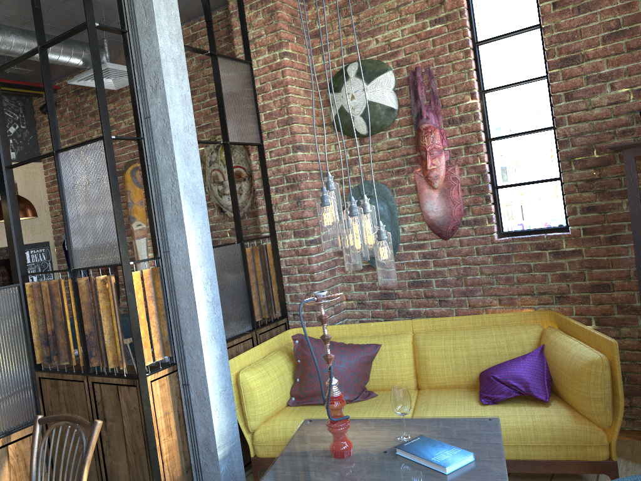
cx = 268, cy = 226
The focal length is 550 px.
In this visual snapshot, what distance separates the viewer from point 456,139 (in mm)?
3557

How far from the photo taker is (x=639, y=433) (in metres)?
3.13

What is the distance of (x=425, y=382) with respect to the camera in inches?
133

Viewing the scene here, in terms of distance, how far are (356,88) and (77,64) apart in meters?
2.15

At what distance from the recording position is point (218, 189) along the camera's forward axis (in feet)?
15.2

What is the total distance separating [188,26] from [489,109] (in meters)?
2.62

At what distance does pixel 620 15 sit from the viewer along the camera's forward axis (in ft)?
9.87

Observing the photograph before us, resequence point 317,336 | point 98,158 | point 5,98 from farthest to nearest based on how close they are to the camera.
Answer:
point 5,98 → point 317,336 → point 98,158

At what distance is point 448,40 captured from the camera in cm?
353

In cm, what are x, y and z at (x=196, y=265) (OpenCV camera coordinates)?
(-38, 21, 296)

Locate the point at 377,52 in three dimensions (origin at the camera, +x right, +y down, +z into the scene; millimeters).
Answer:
(753, -1195, 3805)

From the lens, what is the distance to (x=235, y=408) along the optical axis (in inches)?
122

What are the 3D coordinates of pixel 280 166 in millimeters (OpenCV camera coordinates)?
(84, -422, 3919)

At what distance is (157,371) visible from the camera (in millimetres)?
2943

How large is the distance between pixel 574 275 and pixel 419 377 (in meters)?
1.09

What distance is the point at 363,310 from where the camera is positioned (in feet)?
13.3

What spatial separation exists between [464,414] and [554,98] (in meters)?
1.87

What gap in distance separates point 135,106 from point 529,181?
95.1 inches

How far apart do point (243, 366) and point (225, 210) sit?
167cm

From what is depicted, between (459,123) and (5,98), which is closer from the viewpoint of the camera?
(459,123)

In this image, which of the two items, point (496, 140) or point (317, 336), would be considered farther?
point (317, 336)

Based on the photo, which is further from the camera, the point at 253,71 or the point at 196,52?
the point at 253,71

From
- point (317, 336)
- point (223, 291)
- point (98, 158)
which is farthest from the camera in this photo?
point (317, 336)
